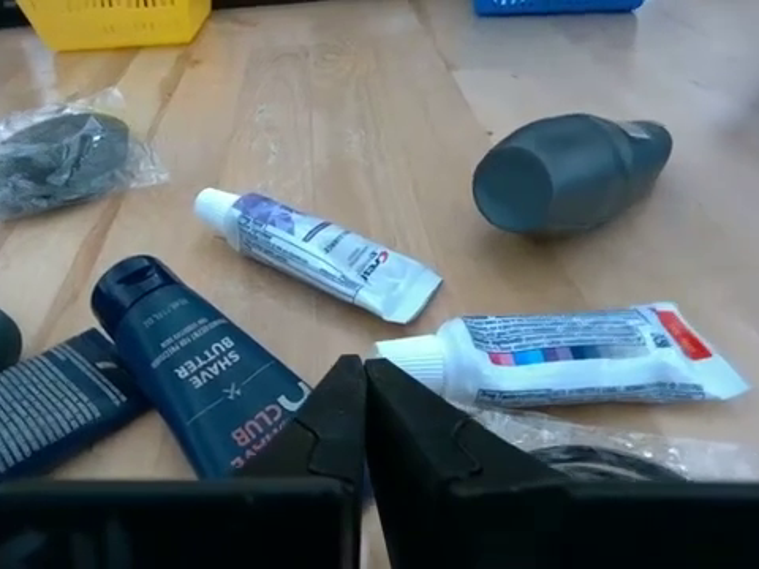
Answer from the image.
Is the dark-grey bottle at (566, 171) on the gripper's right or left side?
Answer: right
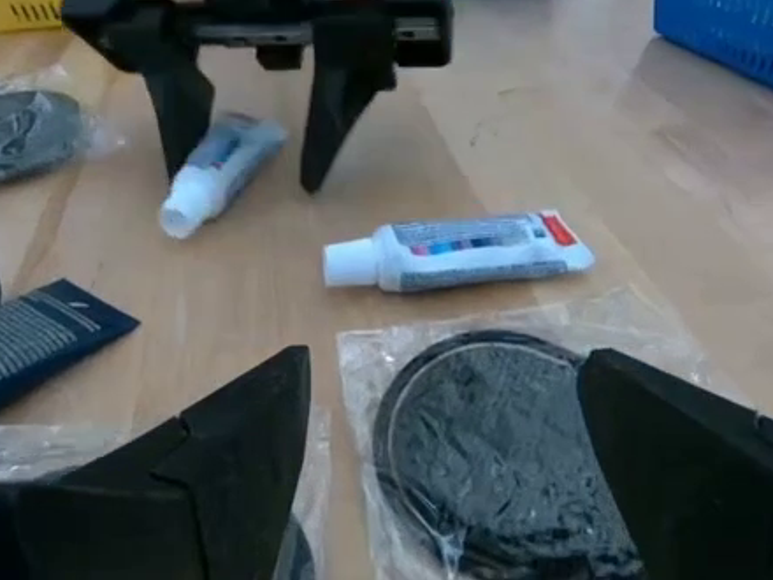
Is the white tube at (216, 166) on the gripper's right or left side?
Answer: left
